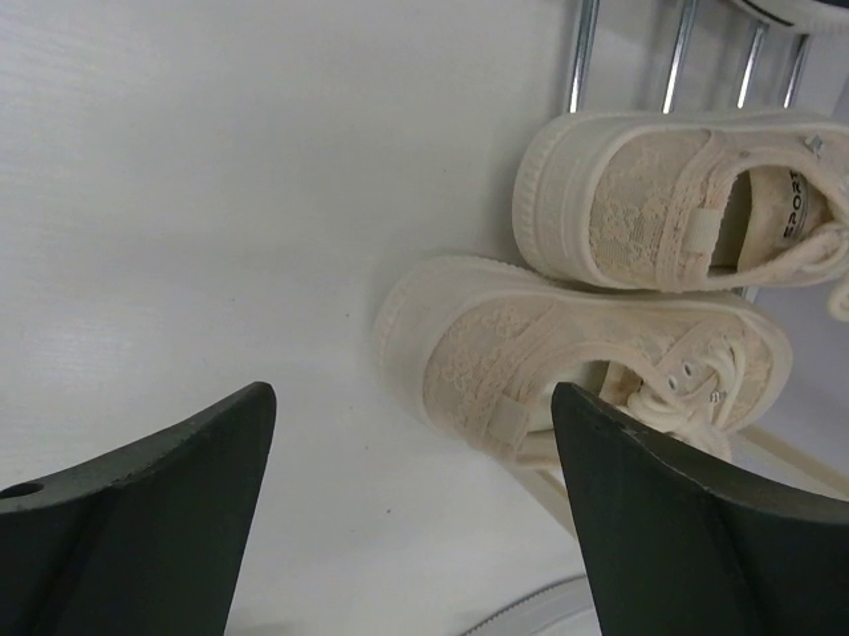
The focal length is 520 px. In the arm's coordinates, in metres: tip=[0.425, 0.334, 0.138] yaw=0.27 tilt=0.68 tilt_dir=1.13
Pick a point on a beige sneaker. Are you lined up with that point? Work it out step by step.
Beige sneaker: at (479, 338)
Spot straight below the gripper: (296, 280)
Offset right in the image ≈ 0.061 m
Offset up in the image ≈ -0.017 m
Image right, in the arm's axes = (cos(yaw), sin(yaw)) = (cos(0.27), sin(0.27)) = (0.964, 0.267)
Image up, in the arm's axes = (-sin(yaw), cos(yaw)) = (-0.267, 0.964)
Move = offset right × image right + offset up × image up = 0.061 × (0.964, 0.267) + (-0.017) × (-0.267, 0.964) = (0.063, 0.000) m
Goal = tip + move = (0.425, 0.334) + (0.063, 0.000) = (0.488, 0.334) m
Length of the move = √(0.063² + 0.000²) = 0.063 m
Lined up (within 0.02 m)? 0.063 ≥ 0.02, so no
